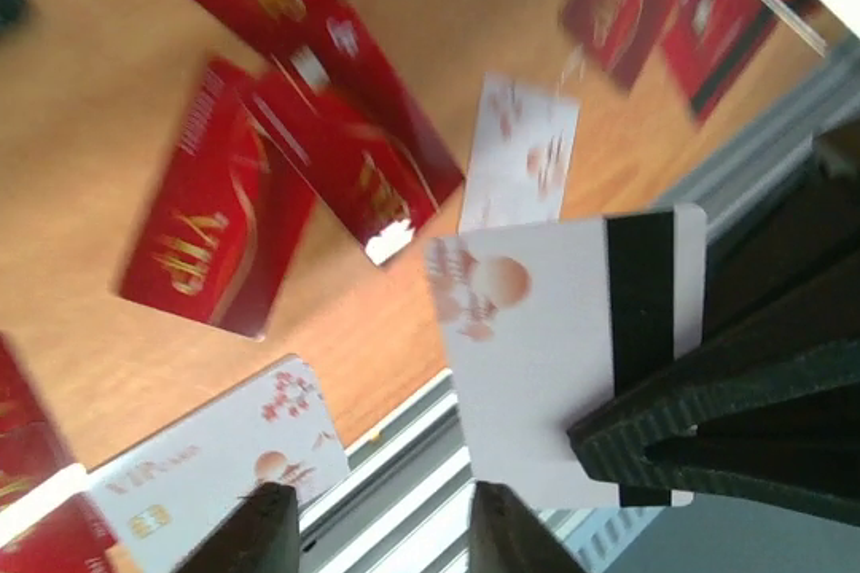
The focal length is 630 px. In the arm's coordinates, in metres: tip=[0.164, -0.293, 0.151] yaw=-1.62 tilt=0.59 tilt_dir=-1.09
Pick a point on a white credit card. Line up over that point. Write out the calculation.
White credit card: at (174, 484)
Spot straight below the gripper: (184, 335)
Offset right in the image ≈ -0.005 m
Offset up in the image ≈ -0.053 m
Image right, in the arm's axes = (cos(yaw), sin(yaw)) = (cos(-1.62), sin(-1.62)) = (-0.049, -0.999)
Image up, in the arm's axes = (-sin(yaw), cos(yaw)) = (0.999, -0.049)
Move = offset right * image right + offset up * image up = -0.005 * (-0.049, -0.999) + (-0.053) * (0.999, -0.049) = (-0.053, 0.008) m
Target = tip + move = (0.164, -0.293) + (-0.053, 0.008) = (0.111, -0.285) m
Length of the move = sqrt((-0.053)^2 + 0.008^2) = 0.054 m
Already lined up (within 0.02 m)? 0.054 >= 0.02, so no
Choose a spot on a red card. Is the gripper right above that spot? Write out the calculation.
Red card: at (617, 10)
Spot straight below the gripper: (184, 335)
Offset right in the image ≈ 0.195 m
Offset up in the image ≈ 0.131 m
Image right, in the arm's axes = (cos(yaw), sin(yaw)) = (cos(-1.62), sin(-1.62)) = (-0.049, -0.999)
Image up, in the arm's axes = (-sin(yaw), cos(yaw)) = (0.999, -0.049)
Move = offset right * image right + offset up * image up = 0.195 * (-0.049, -0.999) + 0.131 * (0.999, -0.049) = (0.121, -0.201) m
Target = tip + move = (0.164, -0.293) + (0.121, -0.201) = (0.285, -0.494) m
Length of the move = sqrt(0.121^2 + (-0.201)^2) = 0.235 m
Lined up (within 0.02 m)? 0.235 >= 0.02, so no
